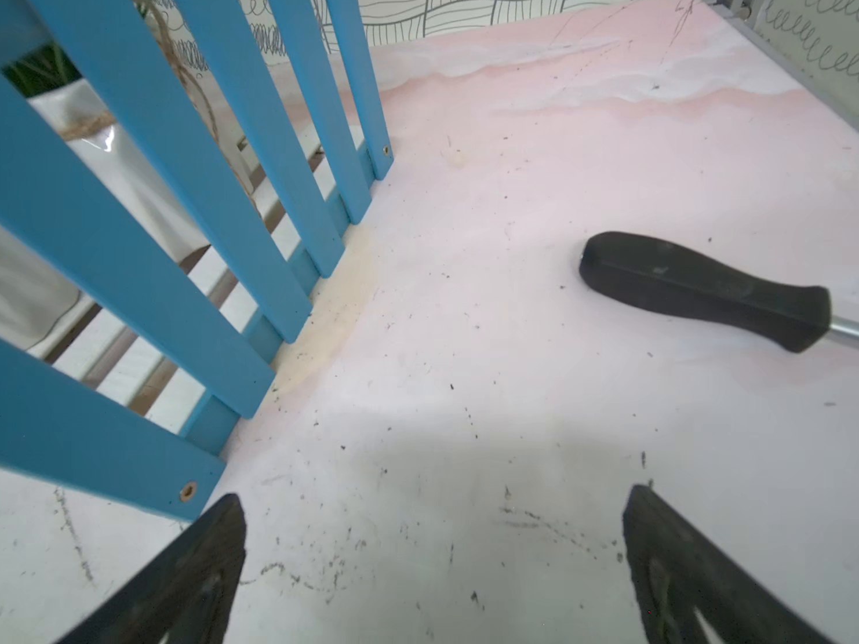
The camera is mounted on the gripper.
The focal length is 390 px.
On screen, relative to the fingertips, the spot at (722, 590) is lower.
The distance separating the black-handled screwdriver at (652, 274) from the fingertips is 0.123 metres.
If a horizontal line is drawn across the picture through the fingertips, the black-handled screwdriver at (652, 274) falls above it.
